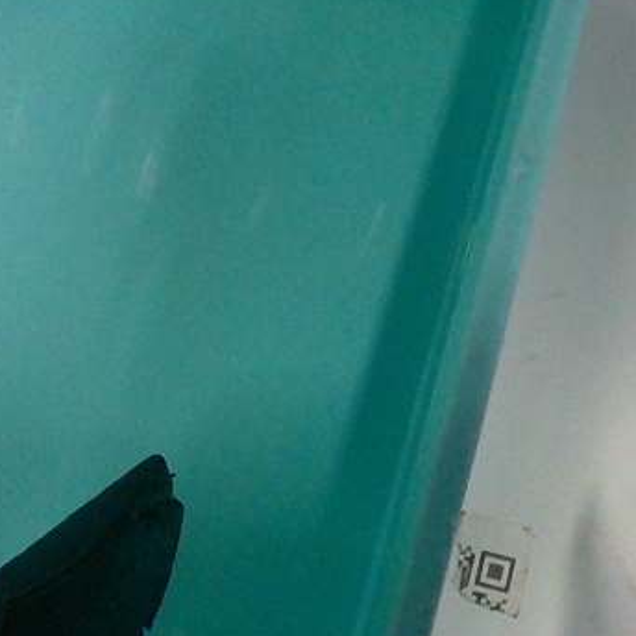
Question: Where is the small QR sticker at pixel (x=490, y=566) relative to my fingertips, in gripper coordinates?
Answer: 0.7 centimetres right; 5.7 centimetres down; 3.6 centimetres forward.

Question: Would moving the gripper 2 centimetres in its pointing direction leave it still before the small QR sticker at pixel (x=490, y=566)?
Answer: Yes.

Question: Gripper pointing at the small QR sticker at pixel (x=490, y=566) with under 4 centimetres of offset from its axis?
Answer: No.

